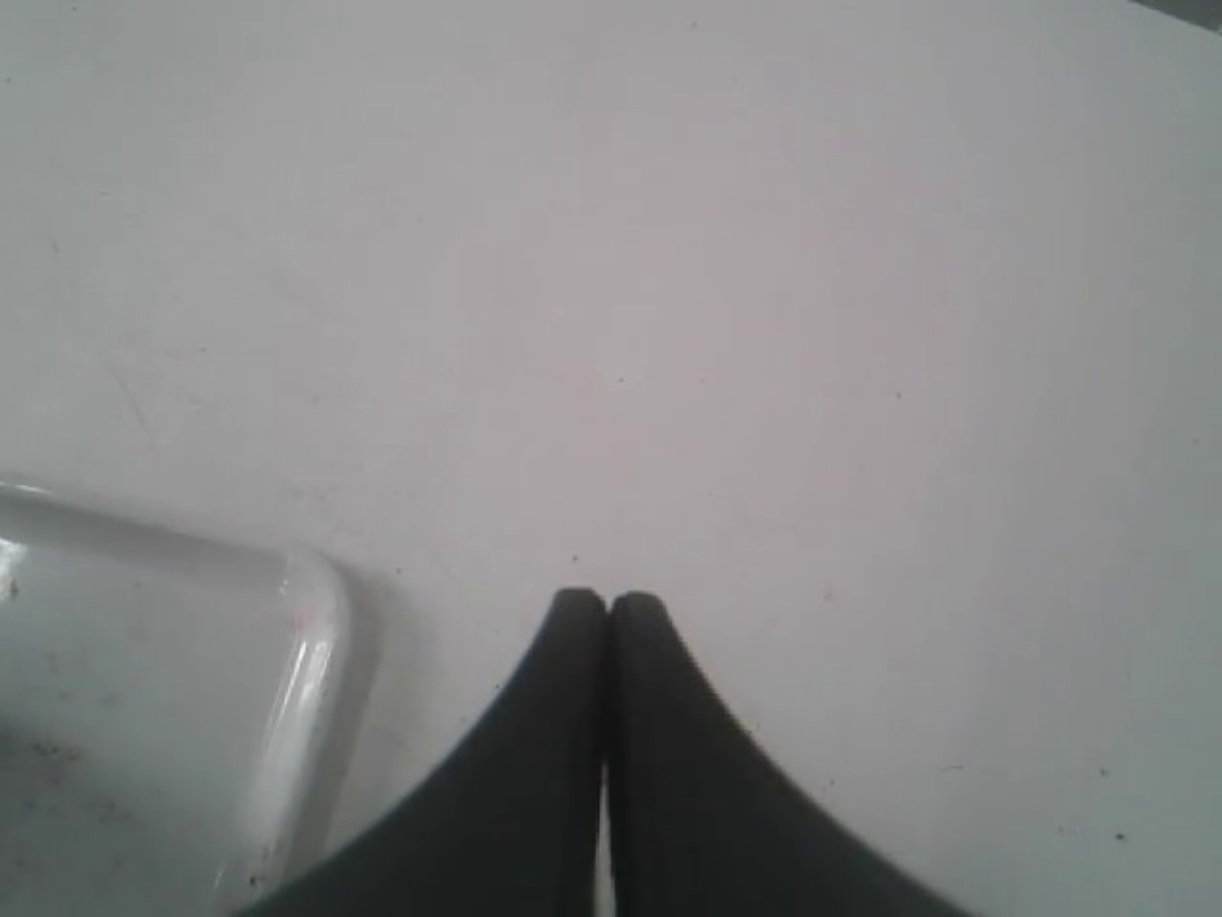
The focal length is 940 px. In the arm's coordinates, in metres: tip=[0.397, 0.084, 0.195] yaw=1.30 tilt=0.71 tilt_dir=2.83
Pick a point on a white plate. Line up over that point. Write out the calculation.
White plate: pixel (172, 658)
Going straight down, the gripper lands at: (568, 727)
Gap right in the image ≈ -0.126 m
Gap up in the image ≈ 0.019 m
Image right, in the arm's axes = (cos(yaw), sin(yaw)) = (cos(1.30), sin(1.30)) = (0.267, 0.964)
Image up, in the arm's axes = (-sin(yaw), cos(yaw)) = (-0.964, 0.267)
Move = gap right × image right + gap up × image up = -0.126 × (0.267, 0.964) + 0.019 × (-0.964, 0.267) = (-0.052, -0.116) m
Target = tip + move = (0.397, 0.084) + (-0.052, -0.116) = (0.345, -0.032) m
Length of the move = √((-0.052)² + (-0.116)²) = 0.127 m
Lined up before moving (within 0.02 m)? 0.127 ≥ 0.02, so no
